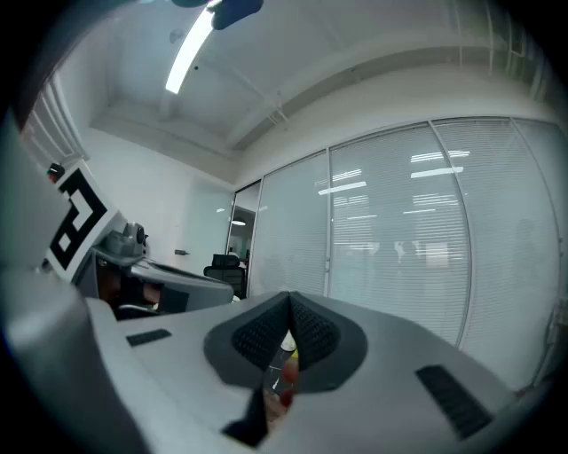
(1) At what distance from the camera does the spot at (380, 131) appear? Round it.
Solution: 96 cm, roughly.
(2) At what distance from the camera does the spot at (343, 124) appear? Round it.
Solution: 127 cm, roughly.
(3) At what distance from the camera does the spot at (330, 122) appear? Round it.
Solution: 139 cm, roughly.
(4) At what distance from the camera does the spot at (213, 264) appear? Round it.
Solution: 136 cm, roughly.
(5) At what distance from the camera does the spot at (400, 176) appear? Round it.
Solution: 83 cm, roughly.
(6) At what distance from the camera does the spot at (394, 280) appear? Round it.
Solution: 74 cm, roughly.
